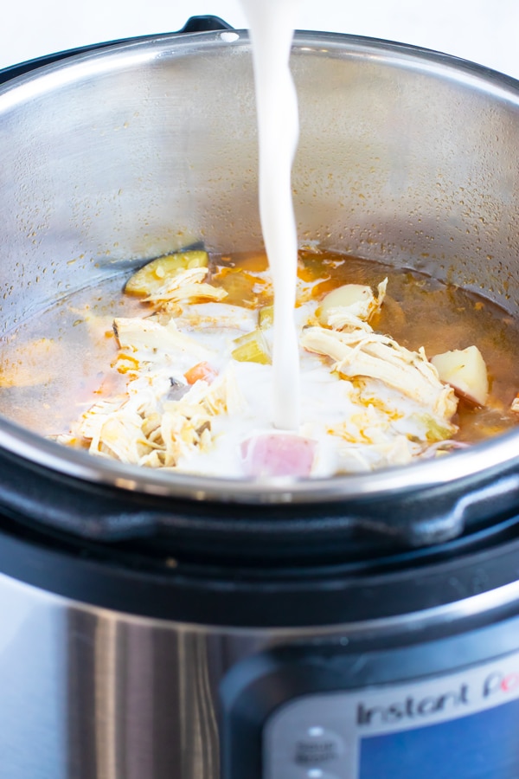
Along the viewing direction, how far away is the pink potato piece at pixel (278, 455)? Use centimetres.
Around 56.5 cm.
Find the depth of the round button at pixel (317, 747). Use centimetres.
It's 45.2 cm away.
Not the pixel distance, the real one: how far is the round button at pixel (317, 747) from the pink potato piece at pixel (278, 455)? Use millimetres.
About 144 mm, straight-line.
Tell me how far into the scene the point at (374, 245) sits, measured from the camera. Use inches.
Around 29.5 in.
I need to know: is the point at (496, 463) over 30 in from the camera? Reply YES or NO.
NO
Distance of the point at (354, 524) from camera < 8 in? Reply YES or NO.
NO
